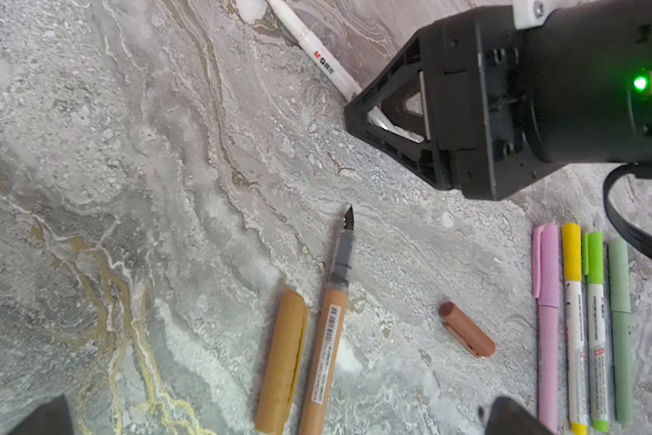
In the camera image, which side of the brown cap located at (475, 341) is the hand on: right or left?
Left.
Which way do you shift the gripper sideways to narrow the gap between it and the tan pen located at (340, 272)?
Right.
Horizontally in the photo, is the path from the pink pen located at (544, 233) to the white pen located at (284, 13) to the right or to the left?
Left.
